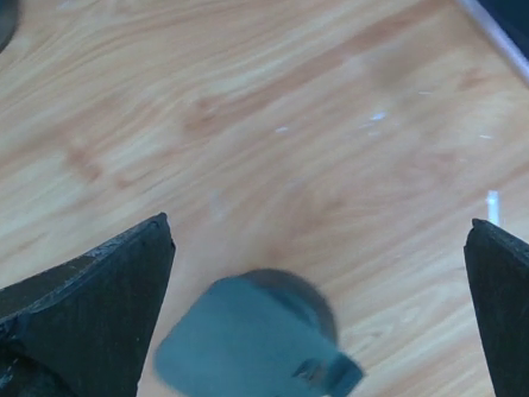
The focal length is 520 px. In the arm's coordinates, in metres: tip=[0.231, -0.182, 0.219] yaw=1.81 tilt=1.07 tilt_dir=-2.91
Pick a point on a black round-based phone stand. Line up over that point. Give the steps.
Black round-based phone stand: pixel (256, 358)
Spot straight below the gripper: (311, 246)
Offset right in the image: about -0.029 m
Offset up in the image: about -0.062 m
Image right, in the arm's axes = (cos(yaw), sin(yaw)) = (cos(1.81), sin(1.81)) = (-0.237, 0.972)
Image up, in the arm's axes = (-sin(yaw), cos(yaw)) = (-0.972, -0.237)
Move = offset right * image right + offset up * image up = -0.029 * (-0.237, 0.972) + (-0.062) * (-0.972, -0.237) = (0.067, -0.013) m
New position = tip + move = (0.231, -0.182) + (0.067, -0.013) = (0.298, -0.195) m
Length of the move = sqrt(0.067^2 + (-0.013)^2) = 0.068 m
Lined up before moving (within 0.02 m)? 0.068 >= 0.02, so no
